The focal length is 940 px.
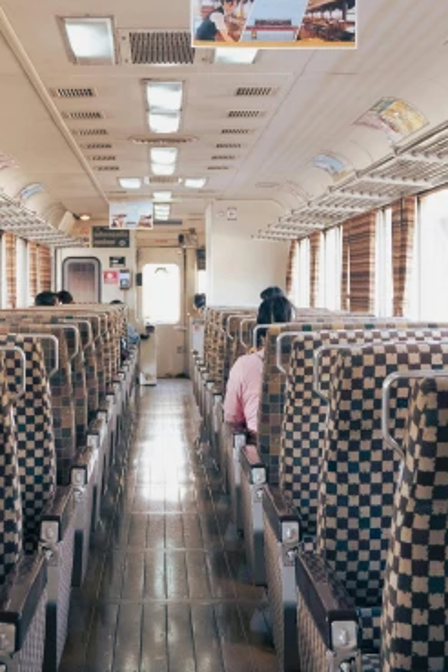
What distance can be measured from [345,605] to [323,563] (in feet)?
1.09

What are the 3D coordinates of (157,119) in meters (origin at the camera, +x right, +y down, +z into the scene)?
(-0.67, -2.18, 9.29)

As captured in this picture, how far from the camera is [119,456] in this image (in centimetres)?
834

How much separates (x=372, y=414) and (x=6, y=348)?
42.5 inches

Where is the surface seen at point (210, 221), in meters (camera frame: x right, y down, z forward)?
(-0.25, -2.06, 16.64)

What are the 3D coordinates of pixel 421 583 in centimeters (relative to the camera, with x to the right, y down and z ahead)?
(36, 45, 178)

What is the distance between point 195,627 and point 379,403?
1993 millimetres

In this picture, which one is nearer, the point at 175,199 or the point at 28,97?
the point at 28,97

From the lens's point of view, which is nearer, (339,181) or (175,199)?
(339,181)

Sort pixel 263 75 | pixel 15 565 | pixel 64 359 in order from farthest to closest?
pixel 263 75
pixel 64 359
pixel 15 565

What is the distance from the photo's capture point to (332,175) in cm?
1228

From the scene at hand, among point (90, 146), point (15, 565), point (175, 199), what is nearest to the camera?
point (15, 565)

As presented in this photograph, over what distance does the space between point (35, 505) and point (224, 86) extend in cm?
535

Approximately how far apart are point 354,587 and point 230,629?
1.56 m

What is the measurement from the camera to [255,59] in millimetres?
7069

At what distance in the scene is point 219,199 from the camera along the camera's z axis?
16396 millimetres

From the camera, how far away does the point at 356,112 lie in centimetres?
884

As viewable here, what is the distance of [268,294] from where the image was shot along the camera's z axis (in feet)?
21.9

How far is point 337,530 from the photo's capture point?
2.79 m

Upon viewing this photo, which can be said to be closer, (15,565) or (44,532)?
(15,565)

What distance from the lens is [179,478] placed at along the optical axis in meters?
7.81

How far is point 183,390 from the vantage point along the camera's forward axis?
15638 millimetres

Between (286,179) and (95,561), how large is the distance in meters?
9.46
